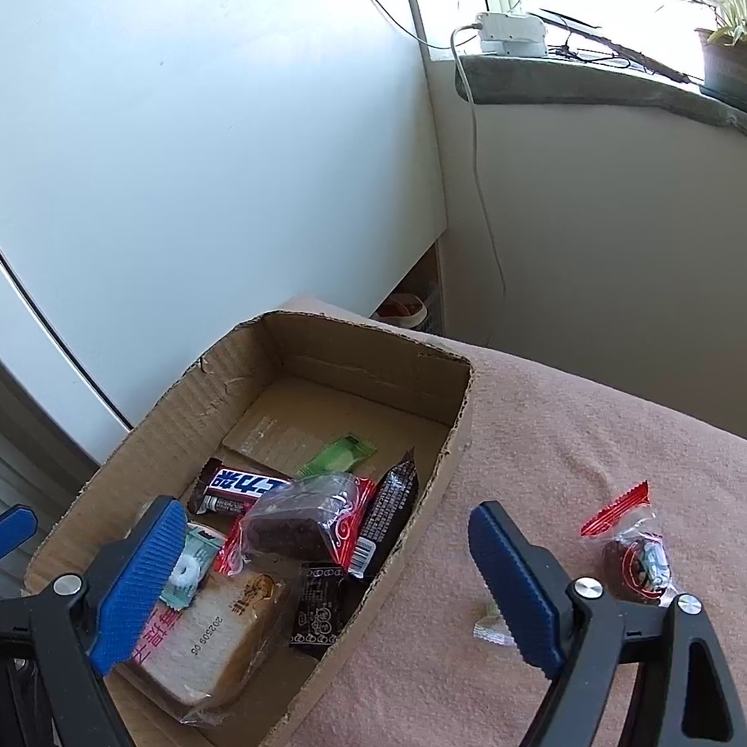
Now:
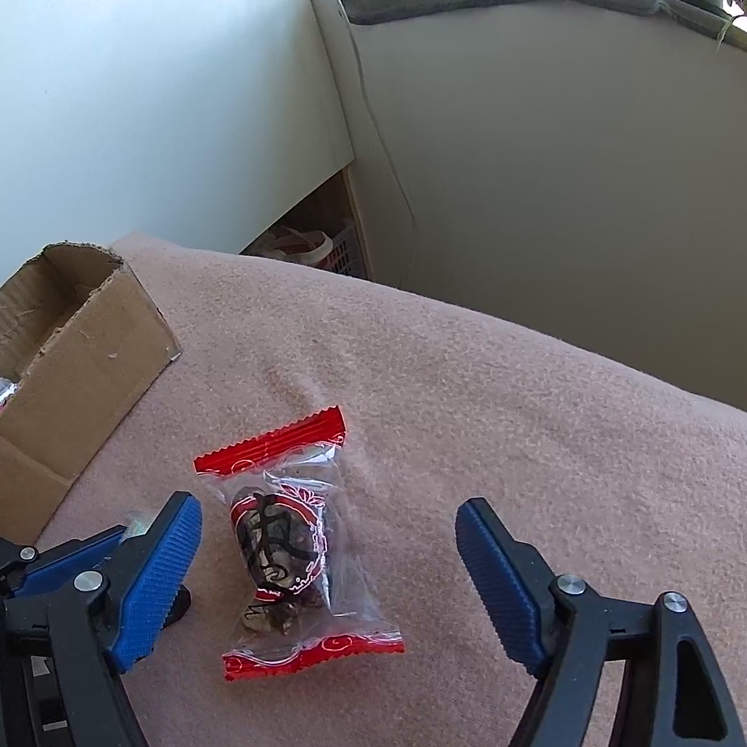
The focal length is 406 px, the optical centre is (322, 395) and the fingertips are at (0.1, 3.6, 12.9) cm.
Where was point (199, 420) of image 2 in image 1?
[525, 498]
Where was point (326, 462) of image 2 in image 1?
[649, 520]
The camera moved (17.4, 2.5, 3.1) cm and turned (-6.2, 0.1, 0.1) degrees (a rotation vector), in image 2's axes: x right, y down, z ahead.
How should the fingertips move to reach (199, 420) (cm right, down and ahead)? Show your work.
Match in image 1: (525, 498)
Lens distortion: too large to triangulate
Depth: about 18.3 cm
Right of the camera: about -5.8 cm
Down from the camera: about 1.2 cm
From the fingertips = (right, down, depth) - fingertips = (-5.8, 1.2, 18.3) - (0.1, 3.6, 12.9) = (-5.9, -2.4, 5.4) cm
If I closed now, would that point be between the fingertips? no
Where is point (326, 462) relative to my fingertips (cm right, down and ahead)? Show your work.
Match in image 1: (649, 520)
Lens distortion: too large to triangulate
Depth: about 13.6 cm
Right of the camera = (x - centre x) * depth / focal length = (326 - 322) * 13.6 / 406 = 0.1 cm
Down from the camera = (y - centre y) * depth / focal length = (462 - 395) * 13.6 / 406 = 2.2 cm
From the fingertips = (right, down, depth) - fingertips = (0.1, 2.2, 13.6) - (0.1, 3.6, 12.9) = (0.0, -1.4, 0.7) cm
If I closed now, would that point be between the fingertips? maybe
